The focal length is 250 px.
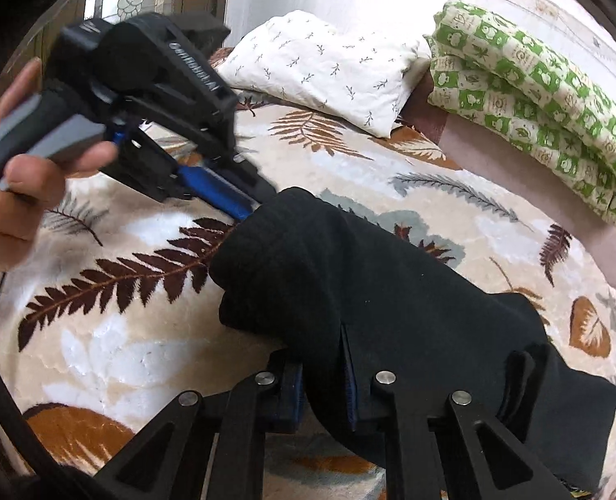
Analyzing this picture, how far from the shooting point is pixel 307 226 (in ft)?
0.418

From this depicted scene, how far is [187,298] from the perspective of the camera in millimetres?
146

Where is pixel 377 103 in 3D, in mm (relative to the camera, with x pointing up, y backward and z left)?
(233, -338, -106)

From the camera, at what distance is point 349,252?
0.459 feet

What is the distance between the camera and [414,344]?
0.409 ft

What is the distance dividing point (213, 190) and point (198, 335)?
94 millimetres

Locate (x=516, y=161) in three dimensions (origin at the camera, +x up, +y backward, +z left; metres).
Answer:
(0.168, -0.315, -0.369)

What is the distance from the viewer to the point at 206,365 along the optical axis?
0.121 m

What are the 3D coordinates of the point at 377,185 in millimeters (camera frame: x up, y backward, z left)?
(74, -270, -78)

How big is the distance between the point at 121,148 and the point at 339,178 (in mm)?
215

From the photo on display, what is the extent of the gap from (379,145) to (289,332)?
34.0 cm

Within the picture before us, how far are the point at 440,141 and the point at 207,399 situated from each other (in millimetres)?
500

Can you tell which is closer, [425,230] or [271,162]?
[425,230]

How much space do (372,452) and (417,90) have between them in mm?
531

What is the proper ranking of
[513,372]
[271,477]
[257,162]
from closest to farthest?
[271,477], [513,372], [257,162]

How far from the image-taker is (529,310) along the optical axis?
149mm

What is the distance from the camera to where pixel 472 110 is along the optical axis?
0.985 feet

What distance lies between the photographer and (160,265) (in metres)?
0.158

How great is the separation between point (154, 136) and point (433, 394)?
1.428 ft

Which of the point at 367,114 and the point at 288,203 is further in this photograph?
the point at 367,114

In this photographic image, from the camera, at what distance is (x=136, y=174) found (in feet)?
0.487

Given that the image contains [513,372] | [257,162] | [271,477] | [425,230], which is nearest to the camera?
[271,477]

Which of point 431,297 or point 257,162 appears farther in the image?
point 257,162
